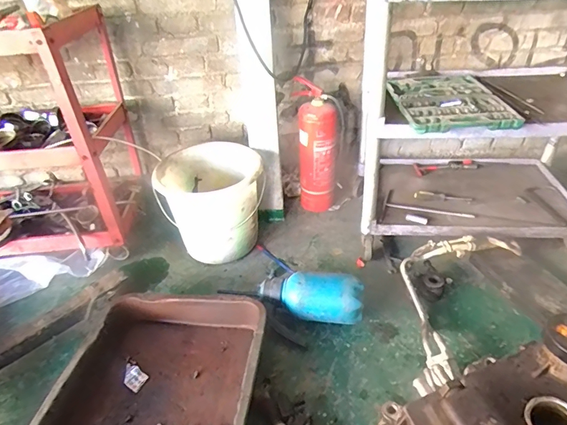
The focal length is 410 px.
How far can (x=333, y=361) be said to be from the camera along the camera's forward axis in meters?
1.015

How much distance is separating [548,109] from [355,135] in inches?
23.95

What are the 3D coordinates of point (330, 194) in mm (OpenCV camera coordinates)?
(178, -69, 1545)

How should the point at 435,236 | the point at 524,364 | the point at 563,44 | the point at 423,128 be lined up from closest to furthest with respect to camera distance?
the point at 524,364 < the point at 423,128 < the point at 435,236 < the point at 563,44

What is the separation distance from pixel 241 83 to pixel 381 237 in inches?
27.33

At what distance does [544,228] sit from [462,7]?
0.746m

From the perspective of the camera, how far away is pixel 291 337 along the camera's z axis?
1072mm

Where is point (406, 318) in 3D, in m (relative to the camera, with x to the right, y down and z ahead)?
(0.331, 0.285, 1.100)

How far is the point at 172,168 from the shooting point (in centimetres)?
132.5

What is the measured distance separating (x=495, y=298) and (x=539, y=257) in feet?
0.749

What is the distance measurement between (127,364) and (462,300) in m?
0.906

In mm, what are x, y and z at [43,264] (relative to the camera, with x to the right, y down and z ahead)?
(-765, 165, 1300)

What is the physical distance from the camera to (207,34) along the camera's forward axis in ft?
4.380

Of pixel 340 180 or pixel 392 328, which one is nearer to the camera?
pixel 392 328

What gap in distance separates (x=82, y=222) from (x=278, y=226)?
653 mm

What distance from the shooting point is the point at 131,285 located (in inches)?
50.37

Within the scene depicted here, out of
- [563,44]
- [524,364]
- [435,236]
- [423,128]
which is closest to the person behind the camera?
[524,364]

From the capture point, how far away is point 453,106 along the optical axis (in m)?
1.074

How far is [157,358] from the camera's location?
1.045m

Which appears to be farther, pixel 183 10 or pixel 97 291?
pixel 183 10

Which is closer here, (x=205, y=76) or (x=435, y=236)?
(x=435, y=236)

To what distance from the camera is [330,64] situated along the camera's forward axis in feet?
4.612

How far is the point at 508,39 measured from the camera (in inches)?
54.84
